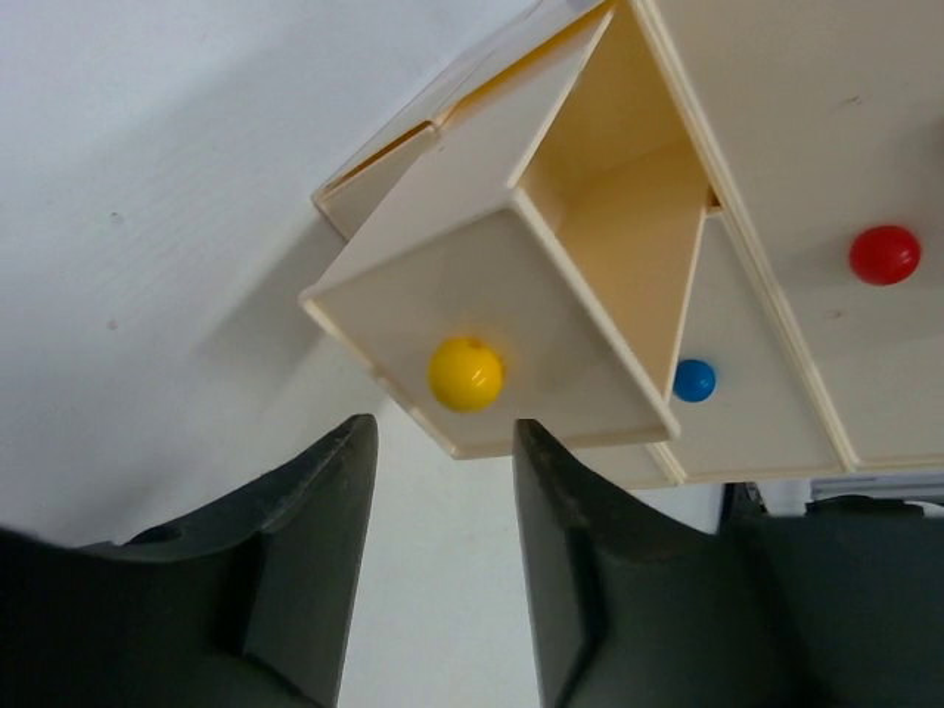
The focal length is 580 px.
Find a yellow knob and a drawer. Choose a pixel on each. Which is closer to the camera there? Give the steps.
Yellow knob: at (466, 375), depth ≈ 13.7 cm
Drawer: at (536, 236), depth ≈ 11.0 cm
Comparison: 11.0 < 13.7
Closer: drawer
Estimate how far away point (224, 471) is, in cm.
20.7
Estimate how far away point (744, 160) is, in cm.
18.2
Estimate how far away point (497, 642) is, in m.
0.29
